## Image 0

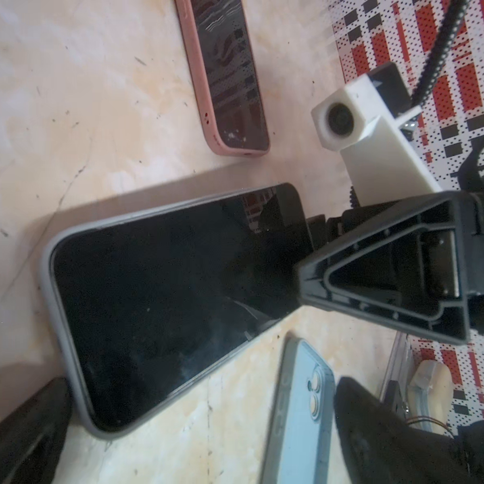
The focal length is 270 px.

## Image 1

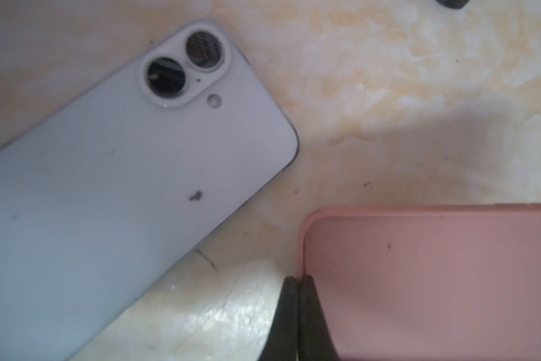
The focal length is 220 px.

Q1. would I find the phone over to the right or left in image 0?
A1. left

